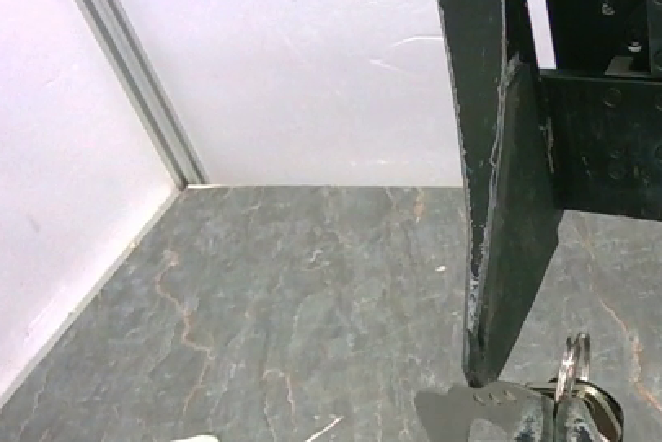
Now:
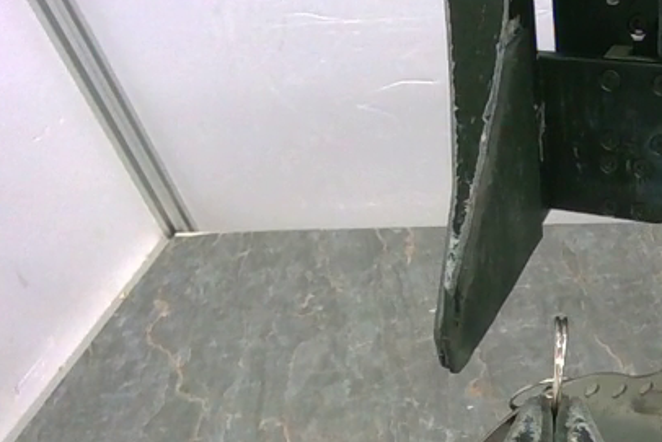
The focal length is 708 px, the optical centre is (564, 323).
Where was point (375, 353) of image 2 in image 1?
[380, 309]
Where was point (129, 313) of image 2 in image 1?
[139, 262]
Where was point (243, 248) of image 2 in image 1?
[254, 202]
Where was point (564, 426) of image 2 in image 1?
on the gripper
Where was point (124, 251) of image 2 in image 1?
[136, 201]
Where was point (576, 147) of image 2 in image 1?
moved
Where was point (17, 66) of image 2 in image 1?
[31, 8]
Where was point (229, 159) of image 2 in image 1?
[241, 111]
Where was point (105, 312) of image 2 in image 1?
[115, 260]
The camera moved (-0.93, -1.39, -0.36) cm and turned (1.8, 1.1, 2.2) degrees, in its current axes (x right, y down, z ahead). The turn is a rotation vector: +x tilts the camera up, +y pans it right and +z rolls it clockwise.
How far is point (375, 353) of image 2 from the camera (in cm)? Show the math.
Match in image 1: (380, 309)
Lens distortion: small
Corrected for the turn = (380, 309) rotated by (-1.8, -1.1, -2.2) degrees = (365, 339)
Disparity in y = 339 - 353 = -14 px
Pixels from centre = 339 - 323 = 16 px
Depth = (focal length * move down - pixels from centre * move ahead) / disparity = (708 * (-1.39) - 16 * (-0.36)) / (-14) = (-984.12 - (-5.76)) / (-14) = -978.36 / (-14) = 69.9 cm
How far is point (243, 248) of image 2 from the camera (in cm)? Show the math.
Match in image 1: (254, 202)
Lens distortion: small
Corrected for the turn = (254, 202) rotated by (-1.8, -1.1, -2.2) degrees = (235, 236)
Disparity in y = 236 - 248 = -12 px
Pixels from centre = 236 - 323 = -87 px
Depth = (focal length * move down - pixels from centre * move ahead) / disparity = (708 * (-1.39) - (-87) * (-0.36)) / (-12) = (-984.12 - 31.32) / (-12) = -1015.44 / (-12) = 84.6 cm
